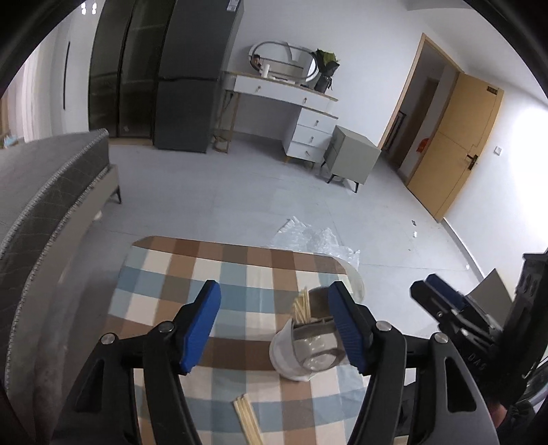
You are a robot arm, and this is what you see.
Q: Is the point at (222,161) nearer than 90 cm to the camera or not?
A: no
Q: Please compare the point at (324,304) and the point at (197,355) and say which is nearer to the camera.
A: the point at (197,355)
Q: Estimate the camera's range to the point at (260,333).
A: 39.3 cm
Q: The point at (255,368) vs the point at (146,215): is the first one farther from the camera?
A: no
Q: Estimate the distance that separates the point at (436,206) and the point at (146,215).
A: 300.6 cm
